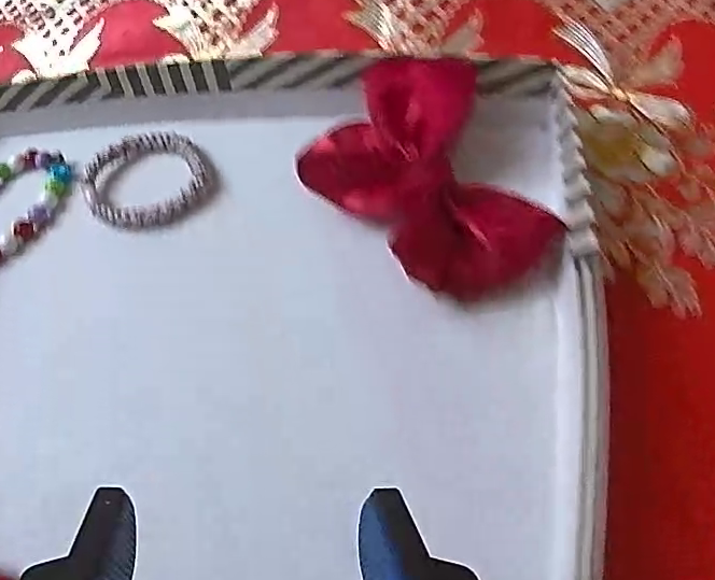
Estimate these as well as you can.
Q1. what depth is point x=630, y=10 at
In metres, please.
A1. Close to 0.312 metres.

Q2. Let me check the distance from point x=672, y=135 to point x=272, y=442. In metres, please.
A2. 0.225 metres

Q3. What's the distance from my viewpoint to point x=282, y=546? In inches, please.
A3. Depth: 7.5 inches.

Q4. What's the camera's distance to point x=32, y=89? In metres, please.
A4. Point x=32, y=89 sits about 0.299 metres away.

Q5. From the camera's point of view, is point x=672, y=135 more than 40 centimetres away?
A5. No

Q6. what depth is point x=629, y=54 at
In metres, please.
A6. The camera is 0.307 metres from point x=629, y=54.

